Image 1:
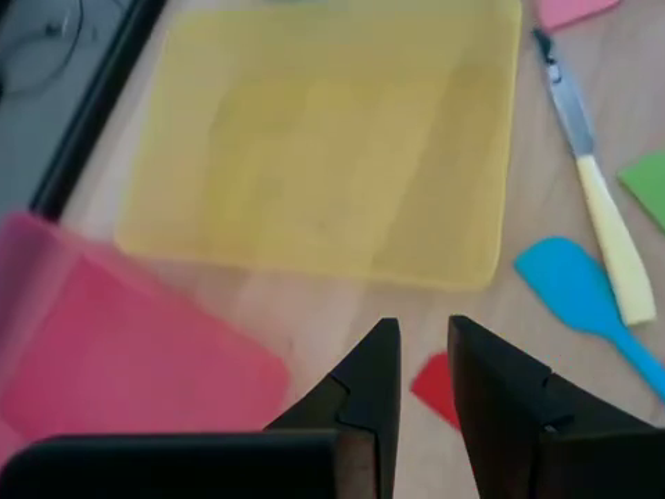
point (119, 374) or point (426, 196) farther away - point (119, 374)
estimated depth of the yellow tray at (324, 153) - 35 cm
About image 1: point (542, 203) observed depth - 28 cm
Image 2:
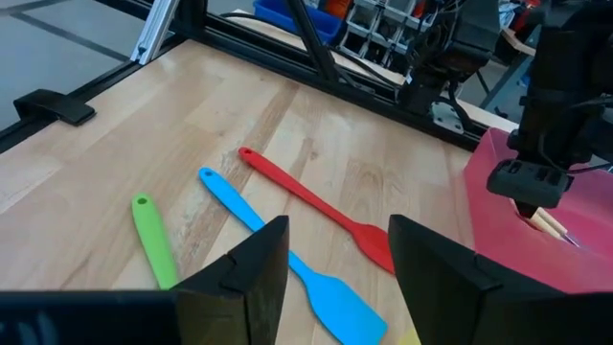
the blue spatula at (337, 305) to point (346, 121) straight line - 26 cm
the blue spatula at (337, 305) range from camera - 24 cm
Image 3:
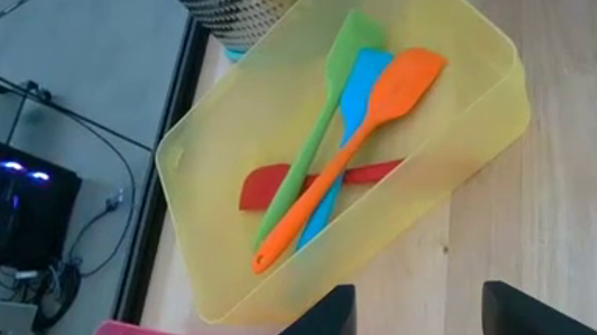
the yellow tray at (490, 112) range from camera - 27 cm
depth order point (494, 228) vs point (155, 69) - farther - point (155, 69)
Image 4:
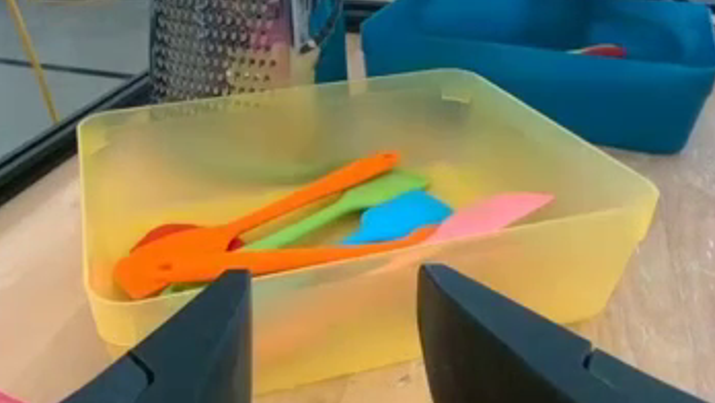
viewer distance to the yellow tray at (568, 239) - 30 cm
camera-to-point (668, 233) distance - 41 cm
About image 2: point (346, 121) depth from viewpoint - 44 cm
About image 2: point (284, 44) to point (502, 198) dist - 38 cm
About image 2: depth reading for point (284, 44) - 50 cm
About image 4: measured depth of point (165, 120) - 38 cm
